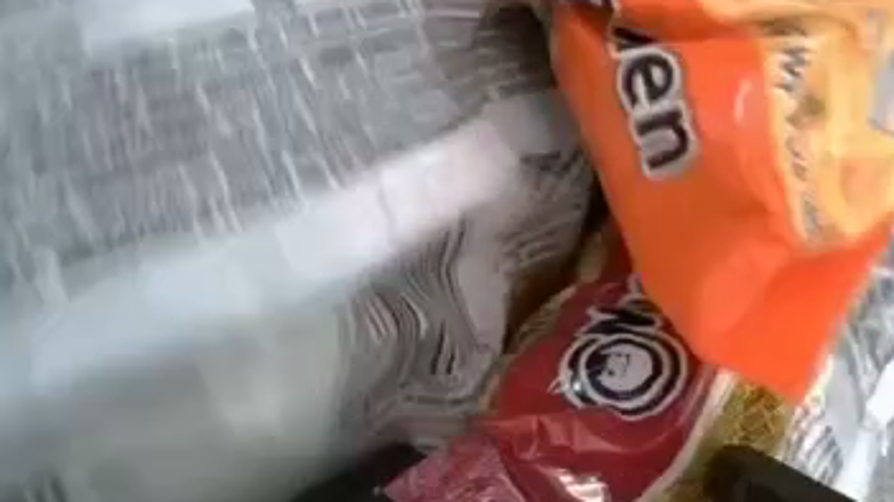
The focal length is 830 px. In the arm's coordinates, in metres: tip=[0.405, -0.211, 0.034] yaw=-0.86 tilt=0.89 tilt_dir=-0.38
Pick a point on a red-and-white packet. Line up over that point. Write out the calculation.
Red-and-white packet: at (541, 465)
Going straight down, the gripper lands at: (562, 475)
Error right in the image ≈ -0.015 m
Error up in the image ≈ 0.004 m
Image right, in the arm's axes = (cos(yaw), sin(yaw)) = (cos(-0.86), sin(-0.86)) = (0.652, -0.758)
Image up, in the arm's axes = (-sin(yaw), cos(yaw)) = (0.758, 0.652)
Move = error right * image right + error up * image up = -0.015 * (0.652, -0.758) + 0.004 * (0.758, 0.652) = (-0.007, 0.014) m
Target = tip + move = (0.405, -0.211) + (-0.007, 0.014) = (0.398, -0.197) m
Distance to move = sqrt((-0.007)^2 + 0.014^2) = 0.016 m
Lined up already (within 0.02 m)? 0.016 < 0.02, so yes
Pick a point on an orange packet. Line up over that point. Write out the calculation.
Orange packet: at (813, 42)
Going straight down, the gripper lands at: (562, 475)
Error right in the image ≈ 0.007 m
Error up in the image ≈ 0.052 m
Image right, in the arm's axes = (cos(yaw), sin(yaw)) = (cos(-0.86), sin(-0.86)) = (0.652, -0.758)
Image up, in the arm's axes = (-sin(yaw), cos(yaw)) = (0.758, 0.652)
Move = error right * image right + error up * image up = 0.007 * (0.652, -0.758) + 0.052 * (0.758, 0.652) = (0.044, 0.029) m
Target = tip + move = (0.405, -0.211) + (0.044, 0.029) = (0.449, -0.182) m
Distance to move = sqrt(0.044^2 + 0.029^2) = 0.053 m
Lined up already (within 0.02 m)? 0.053 >= 0.02, so no
